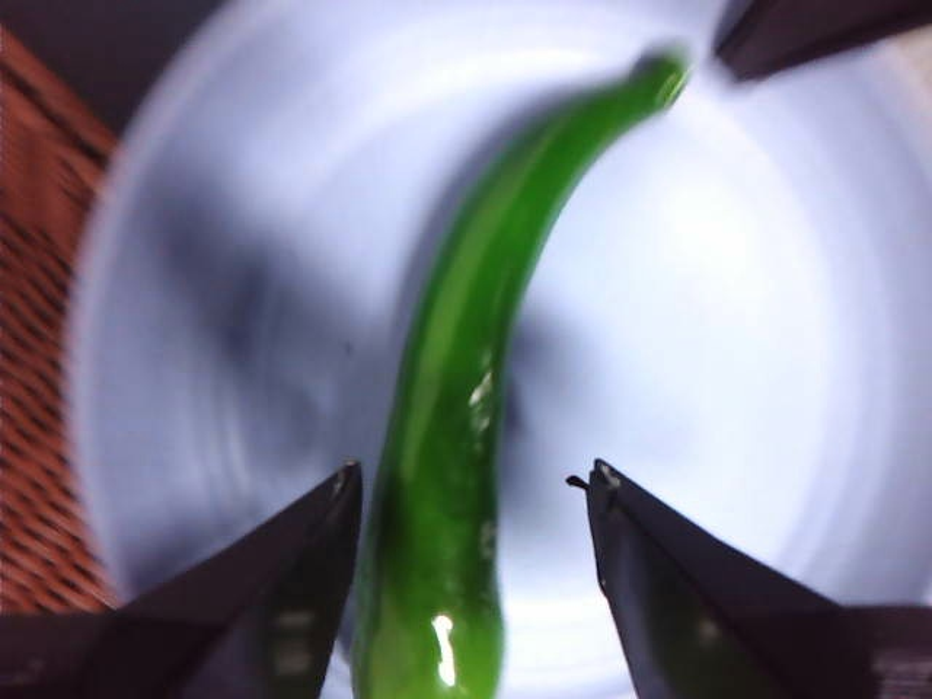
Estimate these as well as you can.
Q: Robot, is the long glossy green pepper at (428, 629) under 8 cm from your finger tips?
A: yep
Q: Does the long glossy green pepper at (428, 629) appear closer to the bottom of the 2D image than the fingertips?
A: yep
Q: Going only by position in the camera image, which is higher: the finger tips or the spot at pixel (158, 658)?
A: the finger tips
